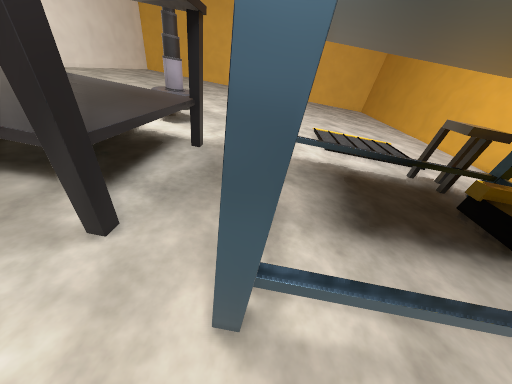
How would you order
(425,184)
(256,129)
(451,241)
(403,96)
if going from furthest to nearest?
(403,96) > (425,184) > (451,241) > (256,129)

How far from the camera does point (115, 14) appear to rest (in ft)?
13.83

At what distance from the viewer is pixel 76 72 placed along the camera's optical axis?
10.416ft

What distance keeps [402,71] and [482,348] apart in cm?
543.7

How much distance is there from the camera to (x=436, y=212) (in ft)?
3.91

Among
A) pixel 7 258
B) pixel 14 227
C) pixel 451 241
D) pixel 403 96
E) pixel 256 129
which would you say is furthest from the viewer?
pixel 403 96

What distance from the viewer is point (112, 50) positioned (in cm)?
431.7

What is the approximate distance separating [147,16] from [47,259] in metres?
6.98

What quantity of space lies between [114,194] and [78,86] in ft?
2.22

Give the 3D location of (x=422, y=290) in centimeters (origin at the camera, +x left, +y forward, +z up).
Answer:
(-62.7, 68.2, -37.1)

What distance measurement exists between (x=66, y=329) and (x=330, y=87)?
6.54m

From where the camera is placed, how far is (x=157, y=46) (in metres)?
5.24

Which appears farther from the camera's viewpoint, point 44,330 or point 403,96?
point 403,96

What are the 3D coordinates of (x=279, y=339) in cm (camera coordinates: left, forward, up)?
(-6.3, 48.3, -39.3)

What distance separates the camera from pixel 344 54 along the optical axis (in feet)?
16.09

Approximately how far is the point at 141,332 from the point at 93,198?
414mm

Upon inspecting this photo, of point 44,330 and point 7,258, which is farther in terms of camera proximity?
point 7,258

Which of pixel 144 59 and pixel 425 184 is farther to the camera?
pixel 144 59

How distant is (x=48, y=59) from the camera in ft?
1.28

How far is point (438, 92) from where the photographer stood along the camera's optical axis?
308.5 cm

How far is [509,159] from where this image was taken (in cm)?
127.8

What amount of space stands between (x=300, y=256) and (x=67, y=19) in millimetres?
5625

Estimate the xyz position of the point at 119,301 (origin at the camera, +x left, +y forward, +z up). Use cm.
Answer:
(37.2, 49.4, -29.8)
